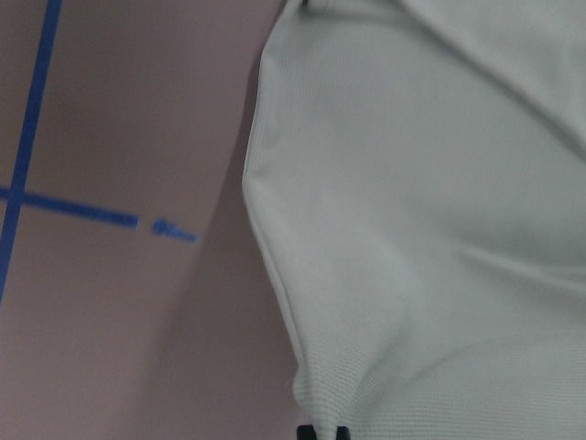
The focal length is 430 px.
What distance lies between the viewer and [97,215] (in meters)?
0.328

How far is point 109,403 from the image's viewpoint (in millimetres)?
339

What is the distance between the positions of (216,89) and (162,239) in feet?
0.408

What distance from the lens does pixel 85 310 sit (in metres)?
0.333

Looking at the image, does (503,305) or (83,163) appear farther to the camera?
(503,305)

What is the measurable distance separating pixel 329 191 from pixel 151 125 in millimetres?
147

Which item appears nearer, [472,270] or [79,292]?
[79,292]

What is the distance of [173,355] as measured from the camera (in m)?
0.342

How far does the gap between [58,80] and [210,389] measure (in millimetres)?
267

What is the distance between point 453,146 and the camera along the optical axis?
34.7 cm

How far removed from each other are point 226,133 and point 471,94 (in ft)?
0.657

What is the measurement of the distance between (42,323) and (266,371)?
180mm

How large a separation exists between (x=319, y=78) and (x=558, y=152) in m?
0.208

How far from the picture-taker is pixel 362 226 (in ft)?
1.125

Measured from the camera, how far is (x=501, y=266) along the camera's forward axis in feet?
1.164

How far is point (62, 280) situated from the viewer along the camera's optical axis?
329mm

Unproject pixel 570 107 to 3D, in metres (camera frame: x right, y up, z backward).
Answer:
(0.231, 0.096, -0.353)

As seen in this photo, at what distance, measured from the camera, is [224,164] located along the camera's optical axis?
0.335m

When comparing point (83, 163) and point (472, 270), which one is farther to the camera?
point (472, 270)

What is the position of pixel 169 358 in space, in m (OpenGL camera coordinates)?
(-0.099, -0.109, -0.342)

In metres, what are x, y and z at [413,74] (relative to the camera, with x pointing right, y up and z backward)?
(0.096, 0.119, -0.342)
